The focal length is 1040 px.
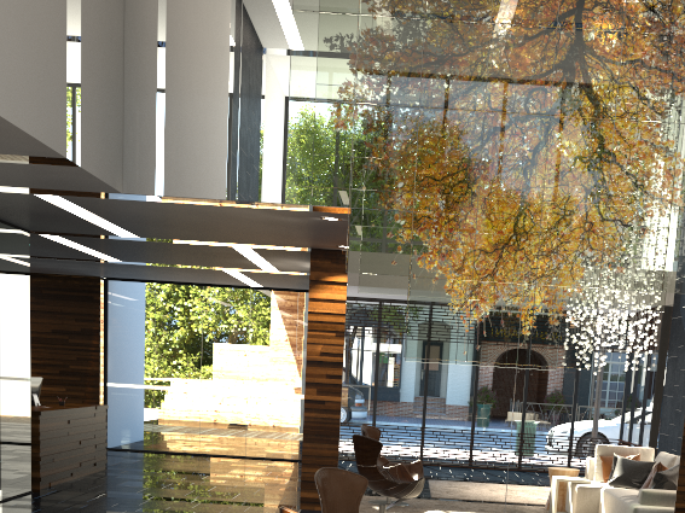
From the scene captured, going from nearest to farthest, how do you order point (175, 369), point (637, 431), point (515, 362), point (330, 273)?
point (515, 362) → point (637, 431) → point (330, 273) → point (175, 369)

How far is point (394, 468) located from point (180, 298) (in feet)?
32.9

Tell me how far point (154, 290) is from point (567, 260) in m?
11.4

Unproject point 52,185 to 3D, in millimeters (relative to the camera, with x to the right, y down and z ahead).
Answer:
(-2218, -494, 8676)

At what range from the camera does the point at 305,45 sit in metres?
7.93

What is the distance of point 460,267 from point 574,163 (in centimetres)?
105

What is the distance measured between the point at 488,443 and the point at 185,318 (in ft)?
33.6

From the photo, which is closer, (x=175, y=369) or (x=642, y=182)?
(x=642, y=182)

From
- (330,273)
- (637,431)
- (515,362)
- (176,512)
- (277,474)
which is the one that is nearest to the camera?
(515,362)

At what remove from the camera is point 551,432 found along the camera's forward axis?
8432mm

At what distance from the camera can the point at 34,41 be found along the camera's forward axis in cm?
697

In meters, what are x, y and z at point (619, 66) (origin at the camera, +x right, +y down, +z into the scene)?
(1.91, -1.25, 7.78)

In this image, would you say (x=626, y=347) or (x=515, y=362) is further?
(x=626, y=347)

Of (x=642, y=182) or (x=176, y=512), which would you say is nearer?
(x=642, y=182)

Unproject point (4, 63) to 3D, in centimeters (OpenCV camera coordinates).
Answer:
(-186, -100, 647)

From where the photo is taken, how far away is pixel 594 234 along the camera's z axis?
766 centimetres

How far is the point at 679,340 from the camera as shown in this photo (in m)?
8.45

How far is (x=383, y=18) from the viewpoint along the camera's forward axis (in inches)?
311

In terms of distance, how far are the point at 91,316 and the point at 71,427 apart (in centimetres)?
481

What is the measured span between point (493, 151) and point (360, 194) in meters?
0.97

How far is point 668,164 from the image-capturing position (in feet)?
25.2

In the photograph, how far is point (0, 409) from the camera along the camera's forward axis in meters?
10.8

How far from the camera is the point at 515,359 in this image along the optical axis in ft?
24.9
